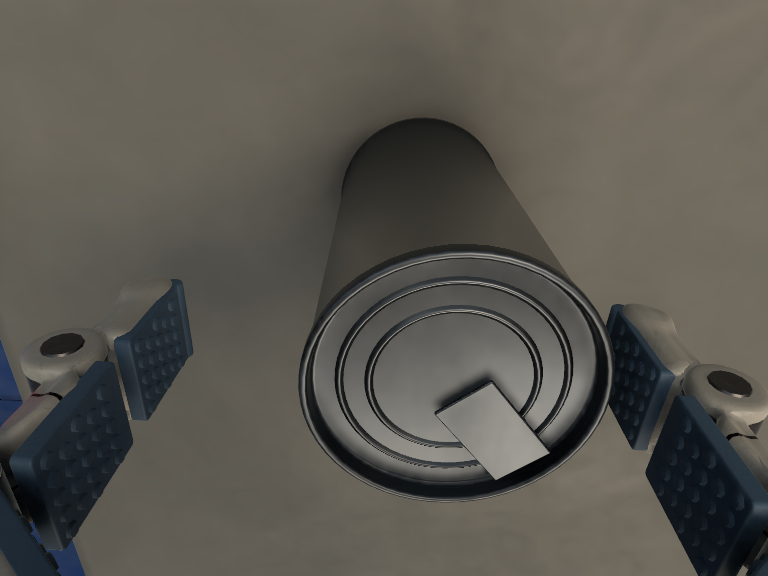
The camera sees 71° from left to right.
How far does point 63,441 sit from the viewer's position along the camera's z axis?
0.090 metres

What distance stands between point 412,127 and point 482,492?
0.121 m

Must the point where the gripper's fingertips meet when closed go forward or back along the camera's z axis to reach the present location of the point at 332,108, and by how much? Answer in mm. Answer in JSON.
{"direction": "forward", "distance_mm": 56}

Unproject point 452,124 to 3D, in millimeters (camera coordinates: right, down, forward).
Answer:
(25, -59, 195)

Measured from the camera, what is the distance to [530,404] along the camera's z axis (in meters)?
0.111

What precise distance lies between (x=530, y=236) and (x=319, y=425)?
2.30 inches

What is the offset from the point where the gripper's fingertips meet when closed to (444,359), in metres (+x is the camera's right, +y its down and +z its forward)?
(0.009, 0.004, -0.034)

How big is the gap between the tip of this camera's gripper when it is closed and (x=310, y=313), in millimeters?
102

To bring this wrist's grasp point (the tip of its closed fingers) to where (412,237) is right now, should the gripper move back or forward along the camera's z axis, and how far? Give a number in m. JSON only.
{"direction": "back", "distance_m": 0.038}

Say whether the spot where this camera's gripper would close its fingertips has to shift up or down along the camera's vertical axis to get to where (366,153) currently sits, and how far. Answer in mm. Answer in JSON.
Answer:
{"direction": "up", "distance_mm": 56}

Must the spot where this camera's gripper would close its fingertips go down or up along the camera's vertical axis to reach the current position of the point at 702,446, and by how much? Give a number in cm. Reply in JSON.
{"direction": "down", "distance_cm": 1.8}

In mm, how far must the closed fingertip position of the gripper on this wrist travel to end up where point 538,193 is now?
103

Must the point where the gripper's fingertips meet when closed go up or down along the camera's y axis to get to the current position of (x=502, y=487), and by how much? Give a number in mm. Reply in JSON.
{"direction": "down", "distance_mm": 34}

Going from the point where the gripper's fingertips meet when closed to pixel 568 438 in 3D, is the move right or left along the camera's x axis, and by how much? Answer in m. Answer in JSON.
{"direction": "right", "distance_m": 0.037}

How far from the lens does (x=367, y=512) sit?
29.6cm

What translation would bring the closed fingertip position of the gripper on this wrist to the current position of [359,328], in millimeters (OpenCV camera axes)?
(-7, -2, -38)

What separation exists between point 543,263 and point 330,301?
3.8 cm

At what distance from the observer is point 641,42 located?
0.185 meters

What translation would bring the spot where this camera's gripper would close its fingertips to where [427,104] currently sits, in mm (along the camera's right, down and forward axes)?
(13, -76, 55)

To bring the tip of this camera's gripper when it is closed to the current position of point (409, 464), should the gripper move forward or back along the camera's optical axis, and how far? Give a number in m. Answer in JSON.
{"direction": "back", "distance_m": 0.020}
